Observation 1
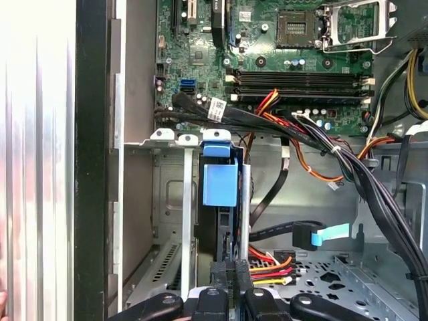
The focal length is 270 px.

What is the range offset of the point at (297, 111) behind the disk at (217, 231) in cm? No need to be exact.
11 cm
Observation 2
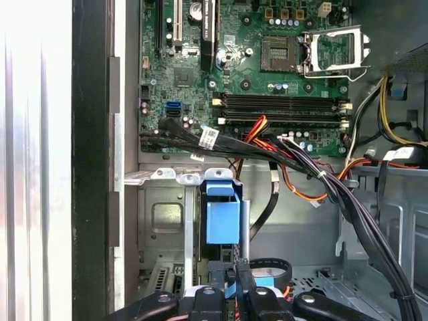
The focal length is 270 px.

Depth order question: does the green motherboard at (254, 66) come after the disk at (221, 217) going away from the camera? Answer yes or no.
yes
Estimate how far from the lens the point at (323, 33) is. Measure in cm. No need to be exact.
30 cm
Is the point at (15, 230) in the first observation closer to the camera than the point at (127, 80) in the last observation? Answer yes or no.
no
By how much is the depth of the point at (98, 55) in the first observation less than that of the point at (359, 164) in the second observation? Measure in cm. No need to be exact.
14 cm
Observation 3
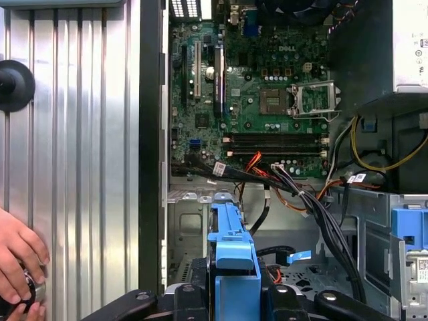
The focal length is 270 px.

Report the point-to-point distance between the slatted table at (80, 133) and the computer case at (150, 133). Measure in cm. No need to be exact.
23 cm
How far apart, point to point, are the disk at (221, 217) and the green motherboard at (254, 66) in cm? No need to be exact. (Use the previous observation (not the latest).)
21 cm
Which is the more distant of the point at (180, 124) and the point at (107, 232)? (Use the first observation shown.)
the point at (180, 124)
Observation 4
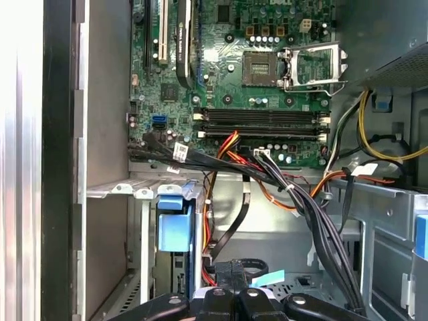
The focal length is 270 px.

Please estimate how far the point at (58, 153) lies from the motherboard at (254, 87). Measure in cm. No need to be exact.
23 cm
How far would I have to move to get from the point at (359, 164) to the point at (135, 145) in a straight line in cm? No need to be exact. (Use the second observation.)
25 cm
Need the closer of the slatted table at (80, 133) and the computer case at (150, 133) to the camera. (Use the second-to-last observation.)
the computer case
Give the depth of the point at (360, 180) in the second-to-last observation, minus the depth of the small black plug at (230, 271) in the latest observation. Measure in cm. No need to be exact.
18 cm
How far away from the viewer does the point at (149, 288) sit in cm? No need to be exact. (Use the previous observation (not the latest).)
25 cm
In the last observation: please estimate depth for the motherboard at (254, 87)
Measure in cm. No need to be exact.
32 cm
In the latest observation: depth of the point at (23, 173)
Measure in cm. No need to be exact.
35 cm
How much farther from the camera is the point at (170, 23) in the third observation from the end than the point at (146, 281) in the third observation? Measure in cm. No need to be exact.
4 cm
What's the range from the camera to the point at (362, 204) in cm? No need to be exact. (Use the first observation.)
26 cm
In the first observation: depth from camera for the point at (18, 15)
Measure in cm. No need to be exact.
33 cm
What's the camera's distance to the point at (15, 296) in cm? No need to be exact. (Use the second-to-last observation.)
37 cm
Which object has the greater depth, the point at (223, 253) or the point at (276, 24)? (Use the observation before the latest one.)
the point at (276, 24)
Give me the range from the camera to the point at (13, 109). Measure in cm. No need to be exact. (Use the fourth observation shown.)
34 cm
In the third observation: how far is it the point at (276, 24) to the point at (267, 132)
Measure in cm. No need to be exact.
16 cm
